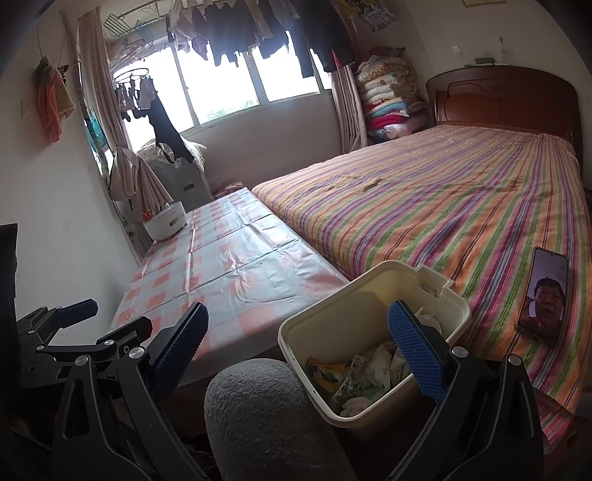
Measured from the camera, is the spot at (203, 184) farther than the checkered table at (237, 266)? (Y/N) Y
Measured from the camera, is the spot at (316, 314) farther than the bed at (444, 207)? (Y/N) N
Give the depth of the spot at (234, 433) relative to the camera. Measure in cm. 15.4 cm
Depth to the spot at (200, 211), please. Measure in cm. 116.8 cm
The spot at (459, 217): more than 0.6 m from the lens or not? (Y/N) N
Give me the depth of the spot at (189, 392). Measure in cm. 27.8 cm
